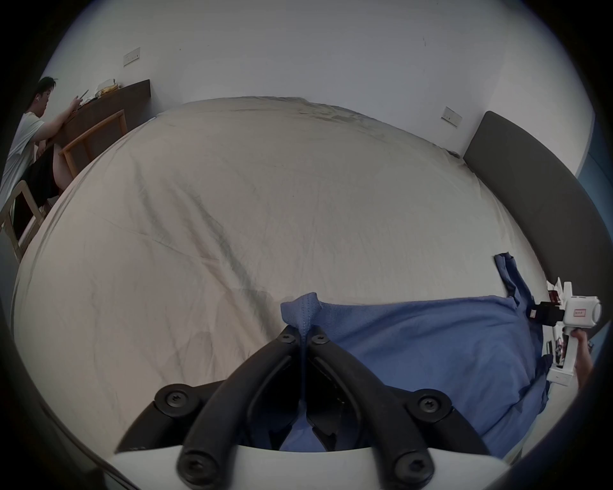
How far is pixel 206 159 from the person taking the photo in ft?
0.94

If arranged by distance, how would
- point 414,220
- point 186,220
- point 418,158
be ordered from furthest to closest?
1. point 418,158
2. point 414,220
3. point 186,220

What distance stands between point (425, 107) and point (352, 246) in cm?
123.7

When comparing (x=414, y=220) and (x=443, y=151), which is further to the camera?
(x=443, y=151)

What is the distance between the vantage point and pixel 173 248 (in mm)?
167

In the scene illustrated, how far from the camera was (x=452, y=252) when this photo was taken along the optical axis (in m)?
0.25

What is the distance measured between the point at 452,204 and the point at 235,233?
49.5 cm

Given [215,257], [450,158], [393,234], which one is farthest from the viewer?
[450,158]

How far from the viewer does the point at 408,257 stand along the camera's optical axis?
0.22 meters

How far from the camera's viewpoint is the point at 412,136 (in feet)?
2.73

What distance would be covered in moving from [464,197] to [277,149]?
579mm

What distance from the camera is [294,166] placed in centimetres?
30.6

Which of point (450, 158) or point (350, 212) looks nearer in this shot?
point (350, 212)

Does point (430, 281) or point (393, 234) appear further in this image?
point (393, 234)

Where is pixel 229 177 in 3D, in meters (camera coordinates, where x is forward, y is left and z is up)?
(0.257, 0.123, 0.108)

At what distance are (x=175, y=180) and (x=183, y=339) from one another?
0.25 m

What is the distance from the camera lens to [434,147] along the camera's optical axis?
0.82 m

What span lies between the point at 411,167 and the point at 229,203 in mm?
491

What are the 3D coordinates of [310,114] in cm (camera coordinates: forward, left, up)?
(60.8, -1.6, 53.3)

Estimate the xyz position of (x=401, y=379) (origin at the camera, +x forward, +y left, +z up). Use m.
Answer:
(0.119, -0.085, -0.120)

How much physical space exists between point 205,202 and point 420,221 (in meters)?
0.34

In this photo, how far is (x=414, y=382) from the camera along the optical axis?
4.62 inches

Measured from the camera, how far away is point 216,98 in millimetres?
733
